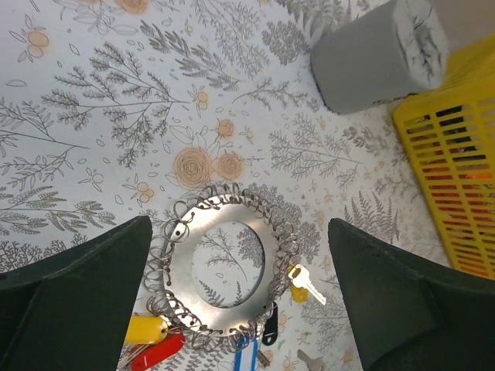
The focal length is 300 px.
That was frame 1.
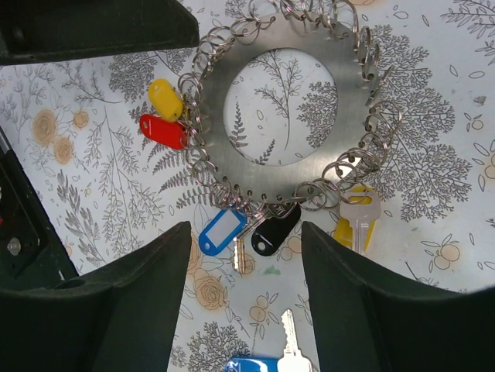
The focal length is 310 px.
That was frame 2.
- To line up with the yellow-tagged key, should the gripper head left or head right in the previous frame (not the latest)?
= left
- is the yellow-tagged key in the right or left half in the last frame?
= left
